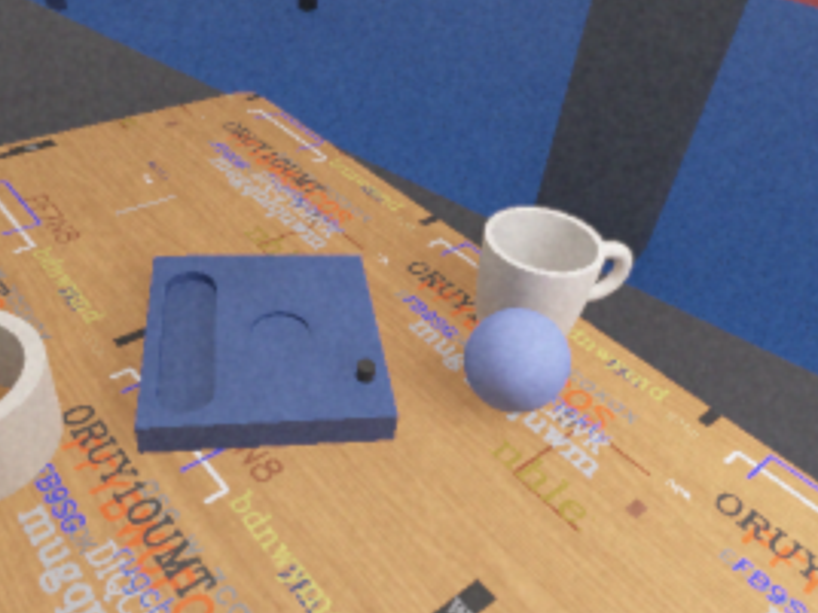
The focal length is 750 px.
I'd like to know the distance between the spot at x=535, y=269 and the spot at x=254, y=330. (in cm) 16.6
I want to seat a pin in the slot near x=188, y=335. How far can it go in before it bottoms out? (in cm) 0.7
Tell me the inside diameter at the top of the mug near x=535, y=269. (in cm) 6.5
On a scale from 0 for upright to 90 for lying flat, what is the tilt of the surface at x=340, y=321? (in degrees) 90
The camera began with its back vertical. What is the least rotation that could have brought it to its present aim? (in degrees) 39
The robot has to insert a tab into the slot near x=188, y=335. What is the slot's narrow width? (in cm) 3.0
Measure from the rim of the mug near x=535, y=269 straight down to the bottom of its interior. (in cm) 5.7
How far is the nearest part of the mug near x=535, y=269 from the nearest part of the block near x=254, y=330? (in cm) 6.9
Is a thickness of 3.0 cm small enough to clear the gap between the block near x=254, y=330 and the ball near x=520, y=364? Yes.
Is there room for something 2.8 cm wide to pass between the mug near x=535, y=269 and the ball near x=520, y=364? No.
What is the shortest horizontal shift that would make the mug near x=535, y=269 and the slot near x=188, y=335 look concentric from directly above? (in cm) 21.5
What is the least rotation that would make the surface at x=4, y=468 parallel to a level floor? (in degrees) 90
